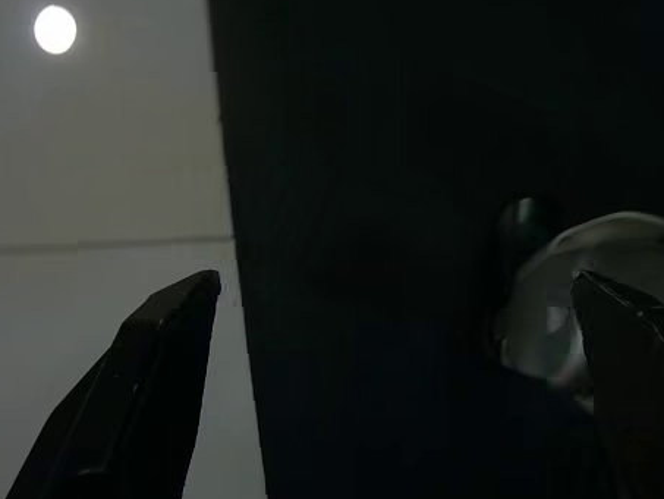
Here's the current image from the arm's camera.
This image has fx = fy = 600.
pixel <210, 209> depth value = 25 inches
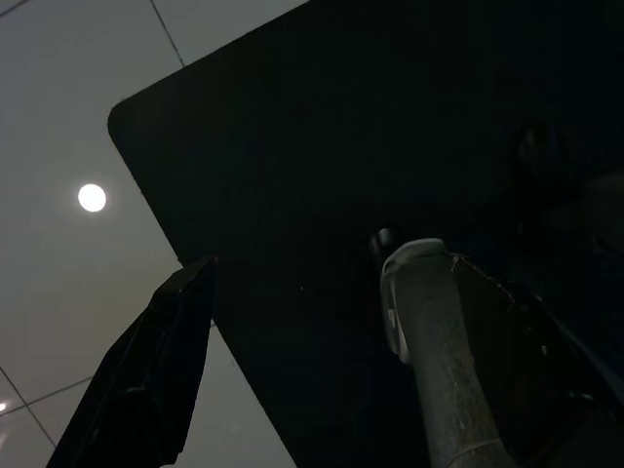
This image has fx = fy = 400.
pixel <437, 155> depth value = 23 inches
